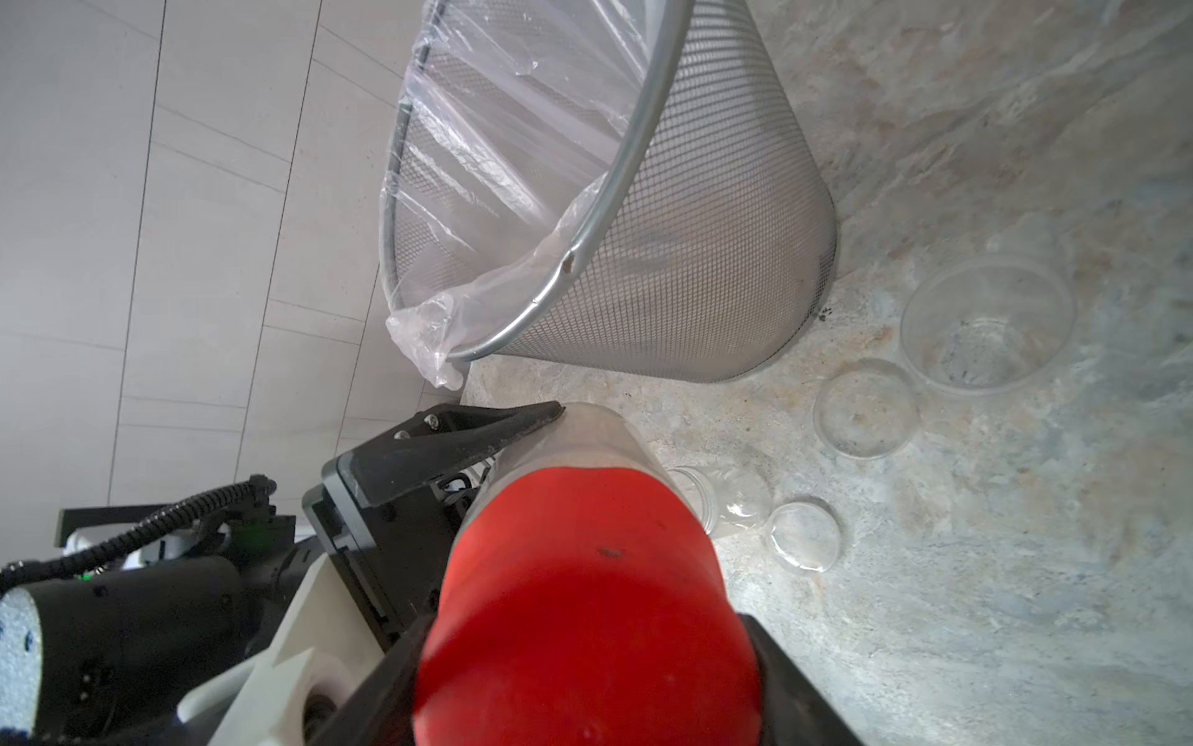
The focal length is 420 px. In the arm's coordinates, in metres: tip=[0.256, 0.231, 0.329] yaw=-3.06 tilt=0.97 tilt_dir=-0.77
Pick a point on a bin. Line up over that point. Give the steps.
Bin: pixel (711, 212)
Going straight down, the gripper lands at: (580, 634)
Offset right in the image ≈ -0.012 m, ignoring height (the point only appears right of the landing spot because of the viewpoint)
Offset up in the image ≈ 0.156 m
Image right, in the arm's axes = (cos(yaw), sin(yaw)) = (cos(-3.06), sin(-3.06)) = (-0.997, -0.082)
Image up, in the arm's axes = (-sin(yaw), cos(yaw)) = (0.082, -0.997)
Move = offset right · image right + offset up · image up = -0.012 · (-0.997, -0.082) + 0.156 · (0.082, -0.997) = (0.025, -0.155) m
New position = tip + move = (0.256, 0.231) + (0.025, -0.155) = (0.281, 0.076) m
Distance to move = √(0.025² + (-0.155)²) = 0.157 m
Lined up before moving (within 0.02 m)? 0.157 ≥ 0.02, so no
